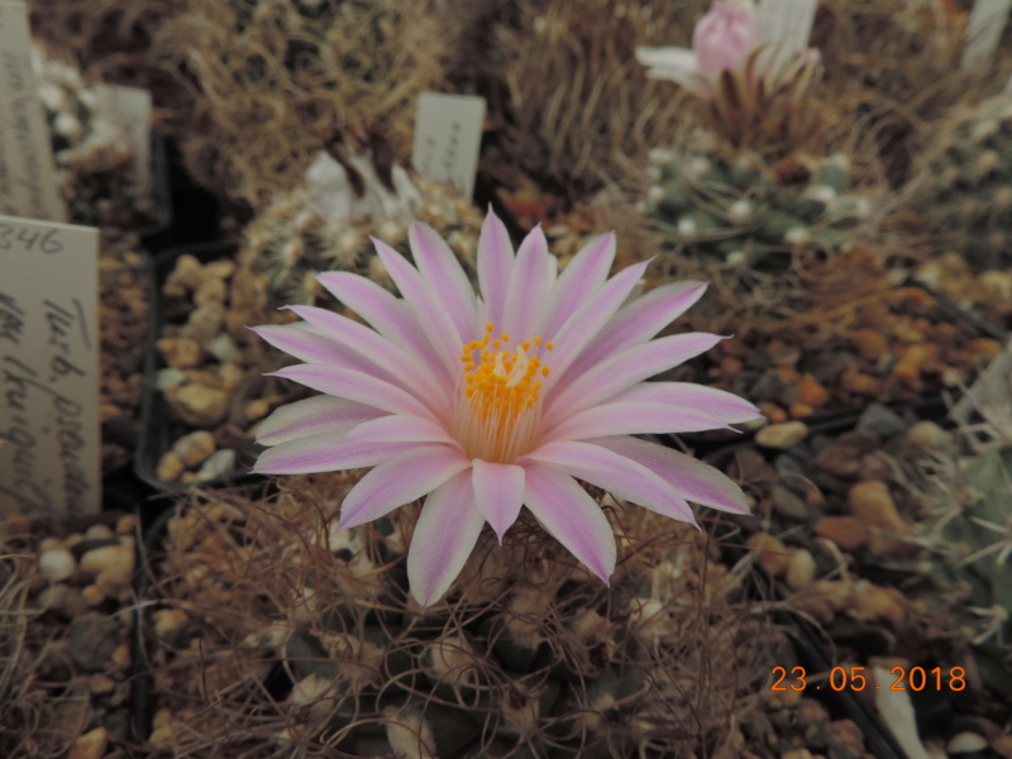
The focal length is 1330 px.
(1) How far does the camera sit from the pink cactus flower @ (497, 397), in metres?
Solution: 0.102 metres
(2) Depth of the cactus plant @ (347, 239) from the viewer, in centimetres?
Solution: 13.8 centimetres
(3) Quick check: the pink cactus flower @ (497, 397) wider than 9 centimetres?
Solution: No
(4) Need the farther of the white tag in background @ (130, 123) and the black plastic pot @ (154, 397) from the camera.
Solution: The white tag in background
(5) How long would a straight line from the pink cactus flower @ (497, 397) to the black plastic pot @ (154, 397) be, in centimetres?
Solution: 6.3 centimetres
